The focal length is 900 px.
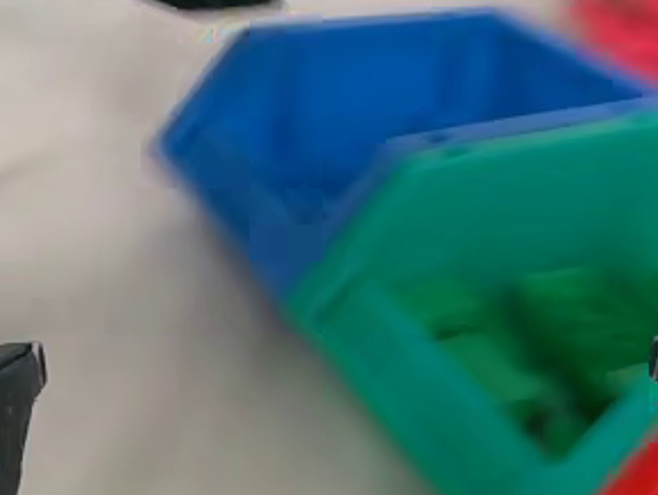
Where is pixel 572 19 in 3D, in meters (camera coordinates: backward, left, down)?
(-0.635, -0.170, -0.158)

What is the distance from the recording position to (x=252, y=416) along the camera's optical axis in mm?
288

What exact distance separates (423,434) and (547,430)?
0.041 metres

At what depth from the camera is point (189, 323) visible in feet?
1.067

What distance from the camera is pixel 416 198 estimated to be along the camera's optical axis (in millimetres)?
282

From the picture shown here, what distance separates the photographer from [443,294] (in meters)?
0.297

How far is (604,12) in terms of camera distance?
0.597 metres

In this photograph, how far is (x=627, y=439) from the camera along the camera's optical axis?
210 mm

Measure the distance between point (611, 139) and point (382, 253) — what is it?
9.8 cm

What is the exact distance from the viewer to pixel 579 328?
0.301 meters

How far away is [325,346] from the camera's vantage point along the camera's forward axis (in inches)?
10.96

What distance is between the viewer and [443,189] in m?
0.287

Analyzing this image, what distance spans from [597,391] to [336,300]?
0.280ft

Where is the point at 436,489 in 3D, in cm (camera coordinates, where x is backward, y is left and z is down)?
(-24.1, -2.9, 6.6)

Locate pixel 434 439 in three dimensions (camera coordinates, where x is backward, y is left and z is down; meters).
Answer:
(-0.246, -0.029, 0.053)
